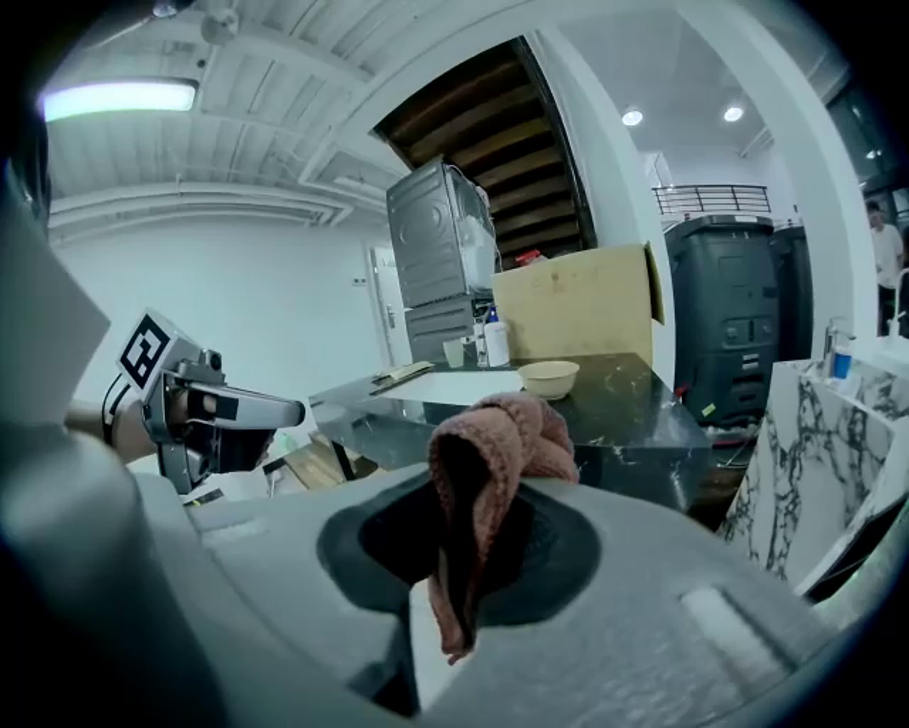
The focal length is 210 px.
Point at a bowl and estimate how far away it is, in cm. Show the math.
Location: (550, 380)
Edge pixels: (523, 380), (574, 380)
Apparent size = 574 - 523 = 51 px
Actual size ≈ 9.2 cm
Depth = focal length × actual size / apparent size = 210 × 9.2 / 51 = 37.9 cm
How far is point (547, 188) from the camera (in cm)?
162.5
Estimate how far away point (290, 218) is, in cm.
176.5
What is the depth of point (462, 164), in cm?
150.7
